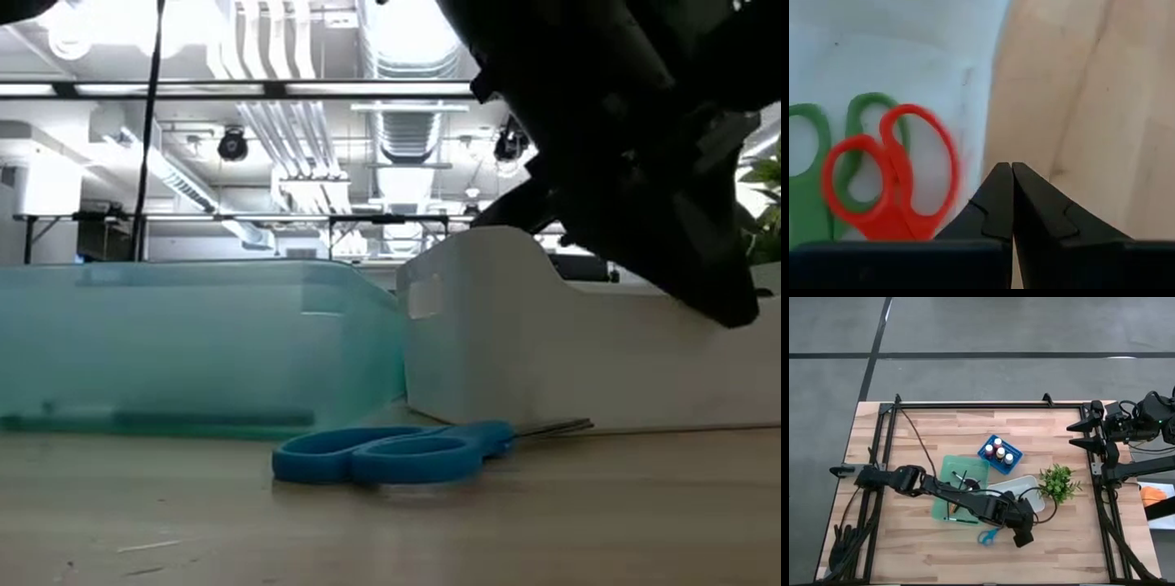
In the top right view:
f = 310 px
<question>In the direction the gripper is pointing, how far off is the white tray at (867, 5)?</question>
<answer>about 7.1 centimetres</answer>
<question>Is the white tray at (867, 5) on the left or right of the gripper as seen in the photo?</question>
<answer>left</answer>
